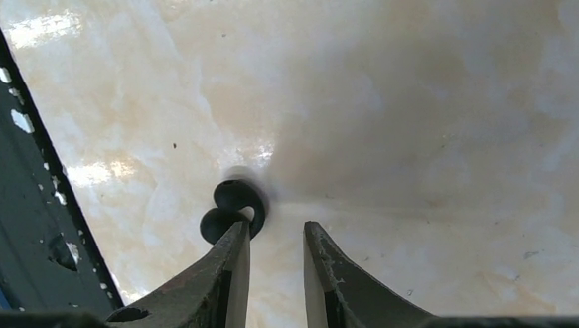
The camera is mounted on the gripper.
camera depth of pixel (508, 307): 6.5 inches.
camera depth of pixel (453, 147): 5.6 inches.
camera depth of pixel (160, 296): 3.2 inches.
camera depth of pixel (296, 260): 6.9 inches.
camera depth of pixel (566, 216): 5.7 inches.
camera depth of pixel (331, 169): 6.0 inches.
